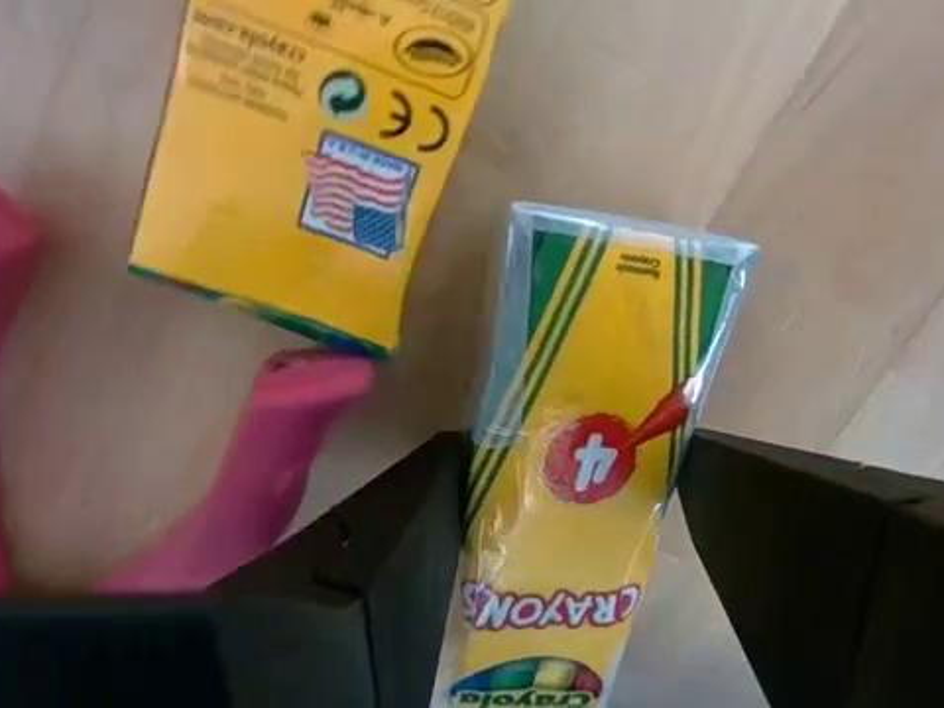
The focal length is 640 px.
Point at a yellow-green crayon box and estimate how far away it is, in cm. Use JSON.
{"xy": [590, 394], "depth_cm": 9.0}
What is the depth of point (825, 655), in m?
0.07
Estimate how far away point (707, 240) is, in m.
0.09
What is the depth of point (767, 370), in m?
0.12
